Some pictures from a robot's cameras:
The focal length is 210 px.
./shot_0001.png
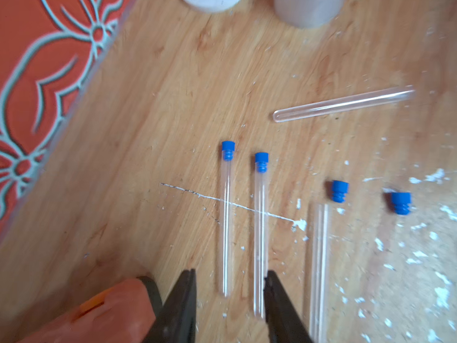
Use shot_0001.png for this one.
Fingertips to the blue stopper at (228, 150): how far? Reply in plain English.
From the fingertips, the distance to the blue stopper at (228, 150) comes to 17.3 cm.
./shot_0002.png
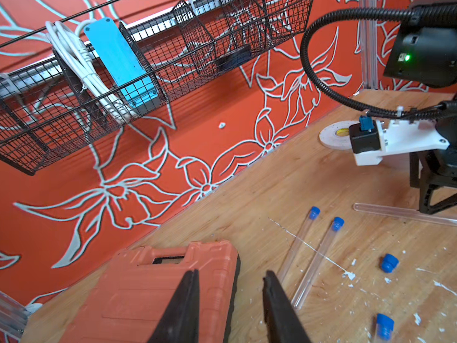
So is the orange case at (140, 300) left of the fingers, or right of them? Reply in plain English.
With the gripper as reference, the orange case at (140, 300) sits to the left.
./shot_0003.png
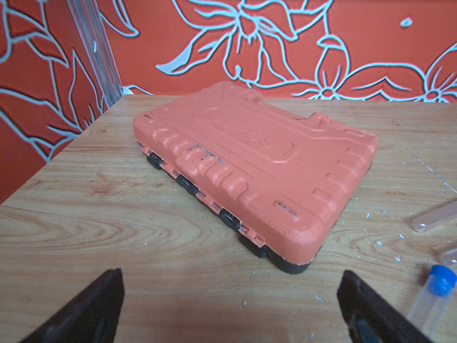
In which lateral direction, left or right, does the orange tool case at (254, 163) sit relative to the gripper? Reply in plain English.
Horizontally, the orange tool case at (254, 163) is offset from the gripper to the right.
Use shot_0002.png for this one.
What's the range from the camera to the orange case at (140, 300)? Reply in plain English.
Seen from the camera, the orange case at (140, 300) lies at a depth of 32.7 cm.
